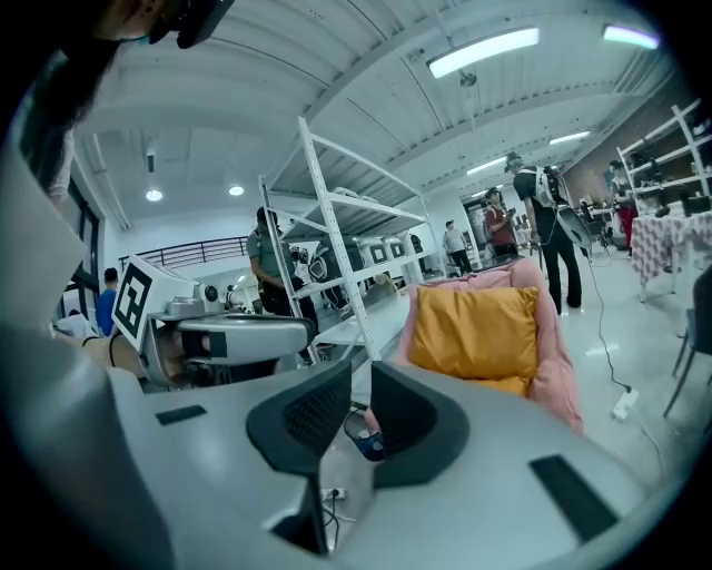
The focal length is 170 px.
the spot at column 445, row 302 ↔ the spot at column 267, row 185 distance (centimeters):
140.8
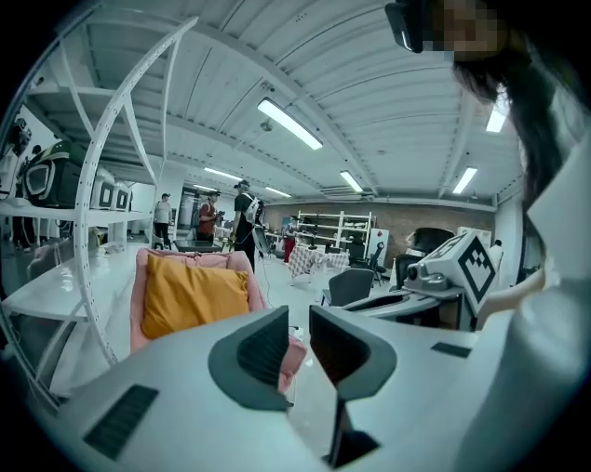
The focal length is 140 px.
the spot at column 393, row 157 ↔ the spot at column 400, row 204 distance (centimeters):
195.9
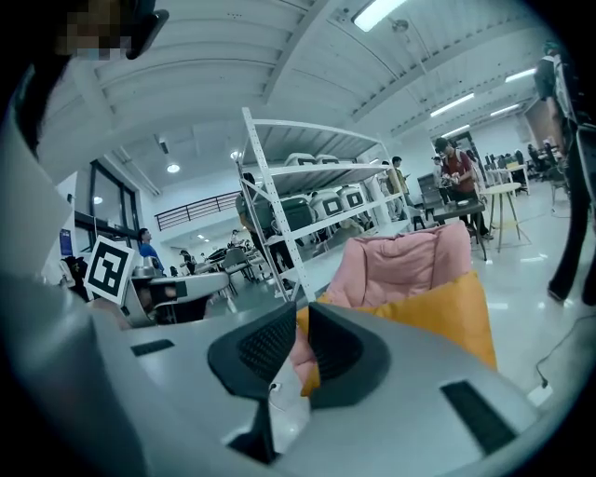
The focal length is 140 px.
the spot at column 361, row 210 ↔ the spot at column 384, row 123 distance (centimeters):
351.3
